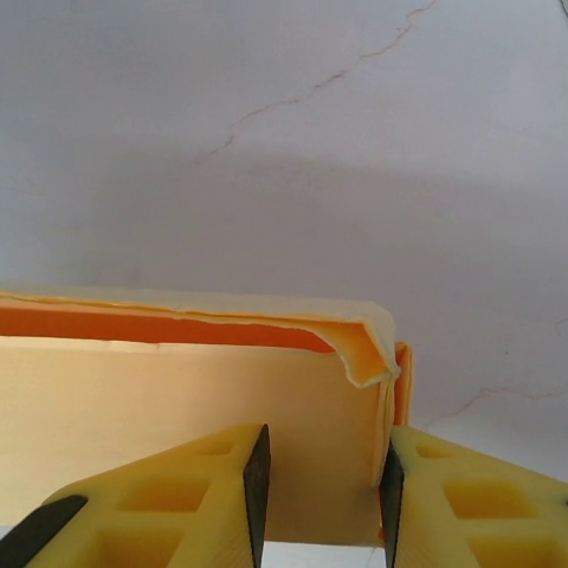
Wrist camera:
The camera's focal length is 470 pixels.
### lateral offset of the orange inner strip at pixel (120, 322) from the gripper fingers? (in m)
Left: 0.045 m

